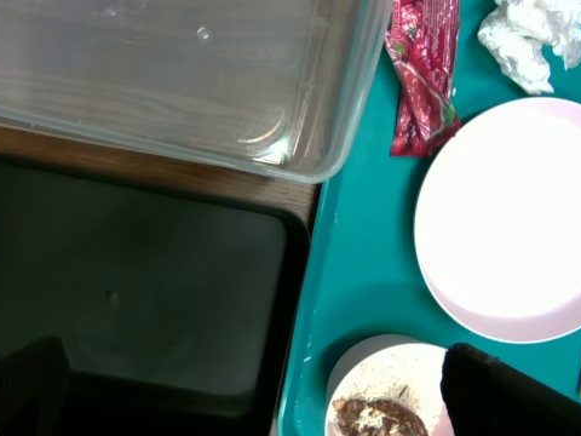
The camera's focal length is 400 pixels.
1. Which side edge, right or left, could the black tray at [151, 273] reach with the shorter sideways trip?
left
2. Someone directly behind the camera, looking where it looks, wants to face the small white tissue at [528, 23]. Should they turn left or right?
right
3. Seen from the wrist camera, if a straight sideways move brings the gripper against the small white tissue at [528, 23], which side of the small white tissue at [528, 23], right or left, stays untouched?
right
